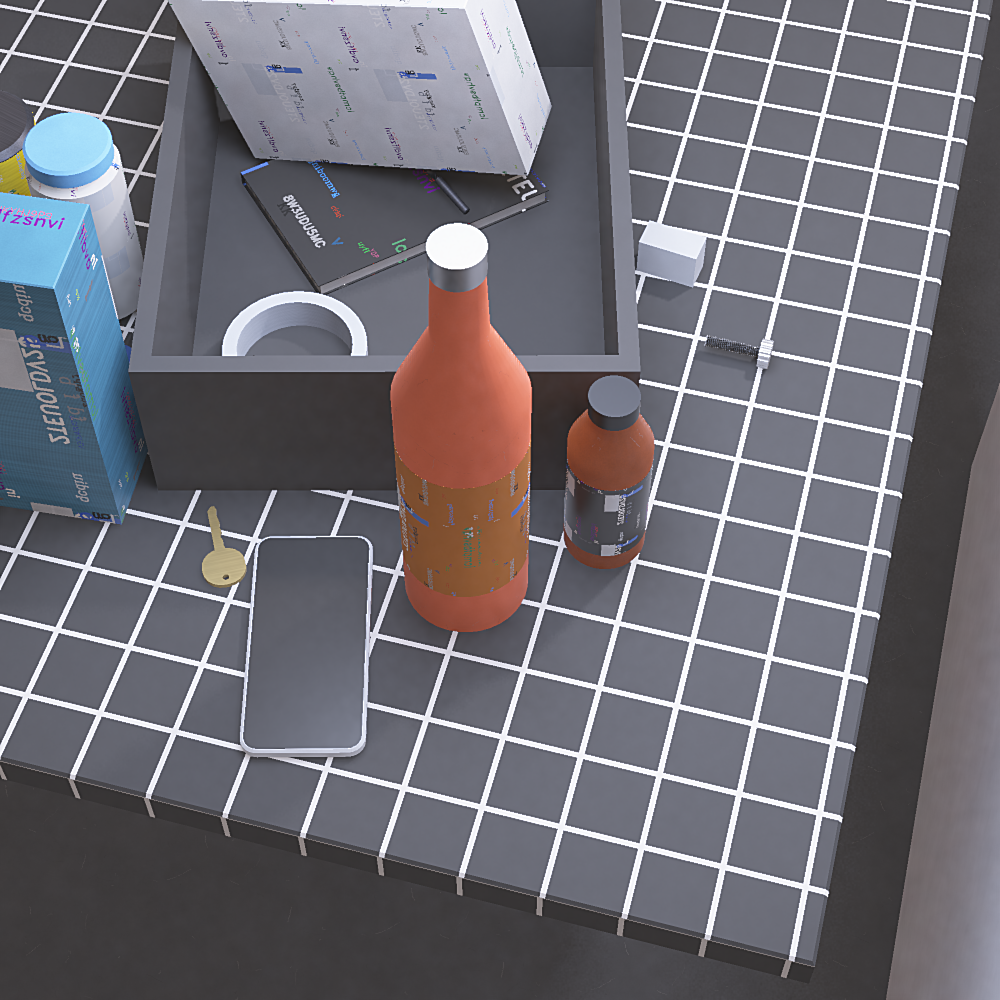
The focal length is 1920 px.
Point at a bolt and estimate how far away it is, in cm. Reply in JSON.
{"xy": [744, 348], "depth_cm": 127.5}
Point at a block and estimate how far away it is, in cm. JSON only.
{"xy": [671, 253], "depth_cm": 130.3}
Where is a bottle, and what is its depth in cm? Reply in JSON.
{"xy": [462, 449], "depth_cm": 101.1}
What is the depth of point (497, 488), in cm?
104.9
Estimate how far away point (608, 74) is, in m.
1.269
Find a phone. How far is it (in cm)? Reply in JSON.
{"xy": [308, 647], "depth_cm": 114.7}
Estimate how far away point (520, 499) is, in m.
1.080
